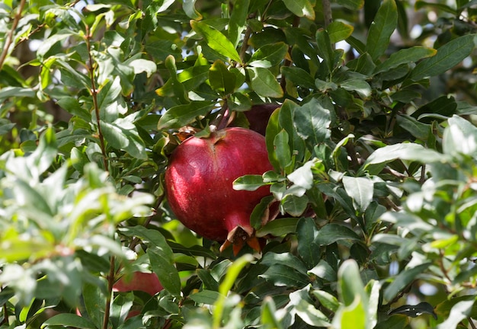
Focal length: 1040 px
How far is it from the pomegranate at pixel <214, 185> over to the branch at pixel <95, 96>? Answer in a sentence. The estimated distance from the branch at pixel <95, 96> to the pomegranate at pixel <214, 185> is 115 millimeters.
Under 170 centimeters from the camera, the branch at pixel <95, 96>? yes
